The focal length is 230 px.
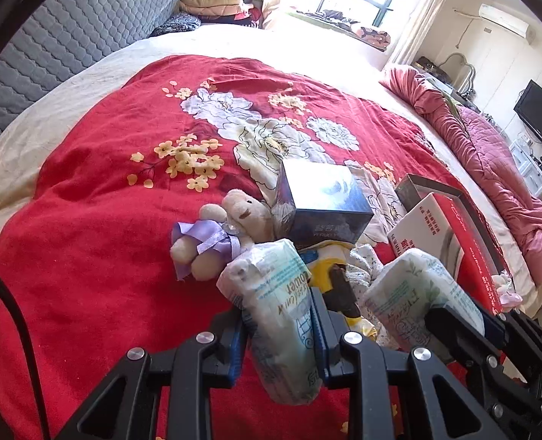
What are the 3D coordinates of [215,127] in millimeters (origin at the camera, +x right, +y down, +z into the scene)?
(-86, -143, 331)

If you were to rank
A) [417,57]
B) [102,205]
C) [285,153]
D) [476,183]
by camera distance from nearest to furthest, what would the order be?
[102,205], [285,153], [476,183], [417,57]

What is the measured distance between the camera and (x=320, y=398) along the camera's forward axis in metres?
0.141

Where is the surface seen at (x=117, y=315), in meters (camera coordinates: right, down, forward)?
(-0.120, 0.072, 0.141)

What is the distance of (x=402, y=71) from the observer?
0.859 m

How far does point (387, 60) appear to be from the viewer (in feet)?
7.475

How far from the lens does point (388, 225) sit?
28.4 centimetres

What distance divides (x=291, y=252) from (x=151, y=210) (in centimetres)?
15.8

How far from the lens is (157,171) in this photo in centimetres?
25.1

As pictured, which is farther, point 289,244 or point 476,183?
point 476,183

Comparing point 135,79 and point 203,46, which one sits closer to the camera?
point 135,79

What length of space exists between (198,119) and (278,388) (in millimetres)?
353

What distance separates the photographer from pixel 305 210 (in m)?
0.181

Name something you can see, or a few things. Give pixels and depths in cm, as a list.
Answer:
- black square box [324, 204]: 18.9 cm
- red floral quilt [112, 215]: 18.2 cm

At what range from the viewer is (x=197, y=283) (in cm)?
18.1

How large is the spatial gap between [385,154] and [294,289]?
426mm

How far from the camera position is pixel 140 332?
142 millimetres

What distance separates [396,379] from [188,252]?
0.497ft
